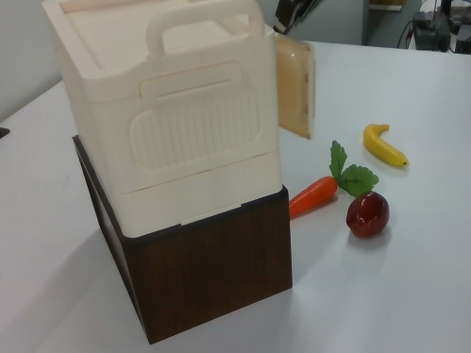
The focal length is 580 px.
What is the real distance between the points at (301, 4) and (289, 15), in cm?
2.7
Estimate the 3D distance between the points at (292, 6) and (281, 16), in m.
0.04
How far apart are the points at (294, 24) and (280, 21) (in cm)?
2.4
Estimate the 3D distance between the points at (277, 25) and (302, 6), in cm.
5.5
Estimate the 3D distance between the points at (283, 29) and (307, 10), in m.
0.05
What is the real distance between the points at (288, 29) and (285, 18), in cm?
3.5
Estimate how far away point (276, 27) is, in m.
0.89
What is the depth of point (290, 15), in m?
0.84
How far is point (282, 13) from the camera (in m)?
0.86
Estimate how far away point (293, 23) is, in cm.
88.0
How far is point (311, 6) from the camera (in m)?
0.87
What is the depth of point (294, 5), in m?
0.82
